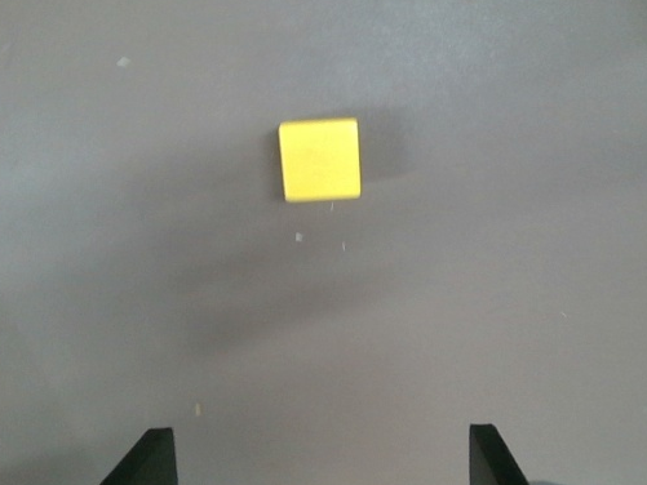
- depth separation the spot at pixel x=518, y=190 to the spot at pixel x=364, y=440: 5.9 cm
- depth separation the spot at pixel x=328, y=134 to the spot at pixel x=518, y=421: 9.6 cm
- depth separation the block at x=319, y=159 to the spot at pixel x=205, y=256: 5.5 cm
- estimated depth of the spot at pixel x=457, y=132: 36.1 cm
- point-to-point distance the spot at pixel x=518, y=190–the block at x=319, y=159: 15.6 cm
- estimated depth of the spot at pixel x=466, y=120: 35.9 cm
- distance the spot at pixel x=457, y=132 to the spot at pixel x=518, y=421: 25.7 cm
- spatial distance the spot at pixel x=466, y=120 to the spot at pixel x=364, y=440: 27.9 cm
